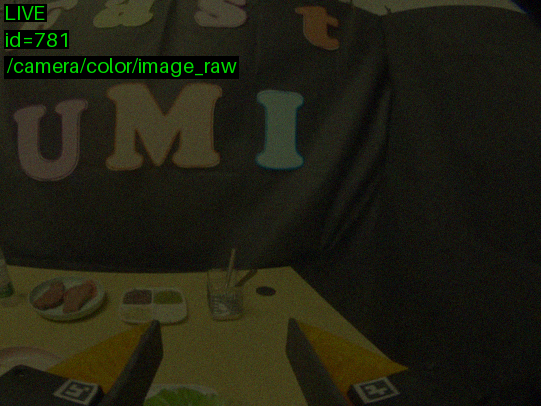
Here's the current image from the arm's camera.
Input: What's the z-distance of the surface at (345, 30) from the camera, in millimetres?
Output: ~853 mm
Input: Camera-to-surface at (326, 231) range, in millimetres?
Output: ~949 mm
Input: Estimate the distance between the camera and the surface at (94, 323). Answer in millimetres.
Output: ~429 mm
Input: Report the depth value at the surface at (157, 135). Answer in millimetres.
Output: ~756 mm
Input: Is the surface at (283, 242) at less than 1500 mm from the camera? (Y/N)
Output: Y
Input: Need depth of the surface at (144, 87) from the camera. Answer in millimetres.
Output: ~715 mm
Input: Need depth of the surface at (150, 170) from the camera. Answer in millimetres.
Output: ~766 mm
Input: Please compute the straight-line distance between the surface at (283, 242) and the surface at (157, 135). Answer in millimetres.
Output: ~578 mm
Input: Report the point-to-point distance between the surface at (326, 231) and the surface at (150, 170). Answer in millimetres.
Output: ~645 mm
